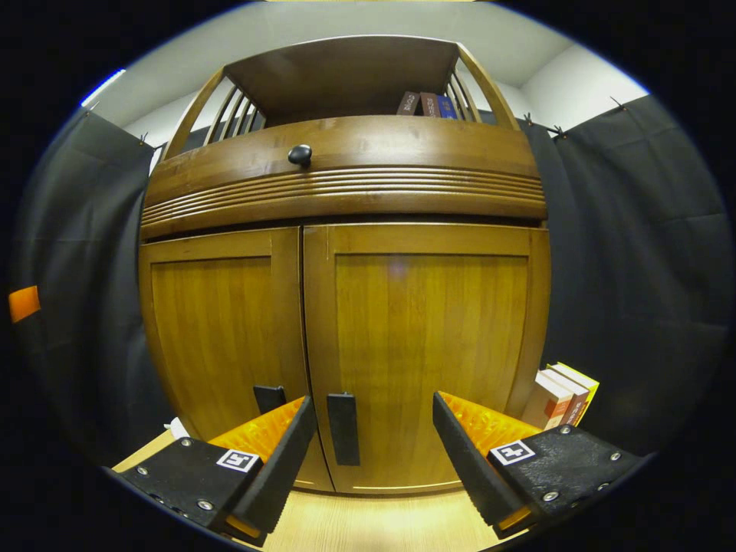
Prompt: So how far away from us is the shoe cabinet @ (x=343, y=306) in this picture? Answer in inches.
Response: Around 9in.

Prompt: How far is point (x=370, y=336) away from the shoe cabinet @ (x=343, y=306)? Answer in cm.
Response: Around 4cm.

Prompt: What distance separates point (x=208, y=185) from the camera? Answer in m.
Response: Around 0.23m.

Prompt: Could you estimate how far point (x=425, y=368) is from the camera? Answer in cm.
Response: Around 23cm.

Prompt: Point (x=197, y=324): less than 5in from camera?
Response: No.

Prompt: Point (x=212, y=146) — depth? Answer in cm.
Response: Around 23cm.

